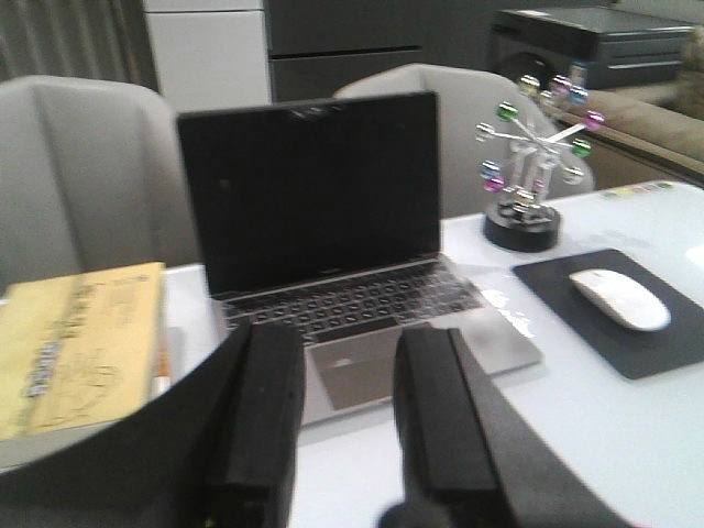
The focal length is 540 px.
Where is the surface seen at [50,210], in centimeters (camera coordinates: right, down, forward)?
(-48.0, -4.6, 86.3)

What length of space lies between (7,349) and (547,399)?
0.473 metres

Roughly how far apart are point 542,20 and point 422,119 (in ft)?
5.208

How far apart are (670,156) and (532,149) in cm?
84.0

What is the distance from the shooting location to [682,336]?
1.877ft

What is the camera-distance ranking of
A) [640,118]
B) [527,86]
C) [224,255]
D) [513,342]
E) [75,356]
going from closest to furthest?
[75,356] → [513,342] → [224,255] → [527,86] → [640,118]

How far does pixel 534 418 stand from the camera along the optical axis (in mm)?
477

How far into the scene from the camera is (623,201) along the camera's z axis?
850 millimetres

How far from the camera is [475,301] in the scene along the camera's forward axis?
0.608 meters

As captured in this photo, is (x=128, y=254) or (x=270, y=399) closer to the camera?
(x=270, y=399)

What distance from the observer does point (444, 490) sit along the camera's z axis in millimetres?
71

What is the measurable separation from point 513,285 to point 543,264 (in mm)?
65

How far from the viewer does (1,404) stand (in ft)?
1.328

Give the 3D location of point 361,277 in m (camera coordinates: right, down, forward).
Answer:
(0.010, 0.046, 0.649)

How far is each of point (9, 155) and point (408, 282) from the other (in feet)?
2.071

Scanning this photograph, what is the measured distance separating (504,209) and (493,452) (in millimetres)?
705

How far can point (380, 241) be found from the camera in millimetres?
663

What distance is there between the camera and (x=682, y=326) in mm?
587

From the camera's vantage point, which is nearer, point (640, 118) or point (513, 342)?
point (513, 342)

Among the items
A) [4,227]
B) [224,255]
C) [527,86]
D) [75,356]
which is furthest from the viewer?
[4,227]

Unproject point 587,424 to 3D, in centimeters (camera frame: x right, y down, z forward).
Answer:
(20.4, 16.1, 47.3)

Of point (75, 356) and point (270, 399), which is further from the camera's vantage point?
point (75, 356)

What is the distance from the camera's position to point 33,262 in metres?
0.860
